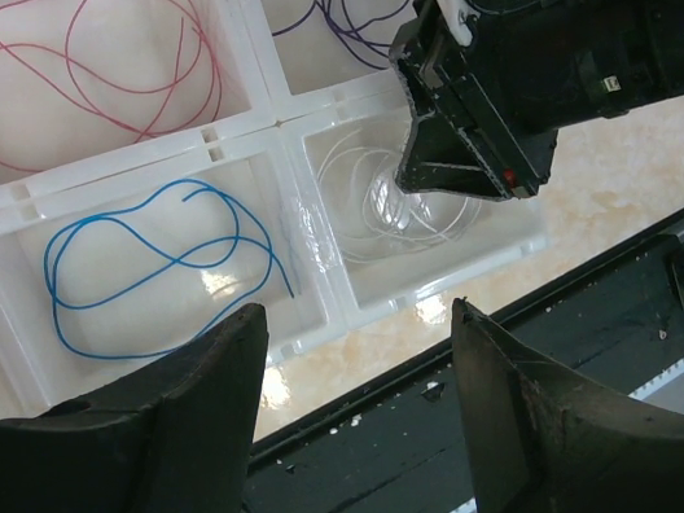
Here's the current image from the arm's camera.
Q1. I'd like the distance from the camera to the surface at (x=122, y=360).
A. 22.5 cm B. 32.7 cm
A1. B

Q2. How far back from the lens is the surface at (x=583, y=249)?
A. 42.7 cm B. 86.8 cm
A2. A

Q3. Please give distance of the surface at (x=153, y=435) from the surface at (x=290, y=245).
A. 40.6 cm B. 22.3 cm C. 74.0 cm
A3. B

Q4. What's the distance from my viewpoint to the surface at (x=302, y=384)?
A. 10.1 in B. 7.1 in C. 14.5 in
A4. C

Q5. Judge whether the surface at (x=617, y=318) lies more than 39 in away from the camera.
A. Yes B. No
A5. B

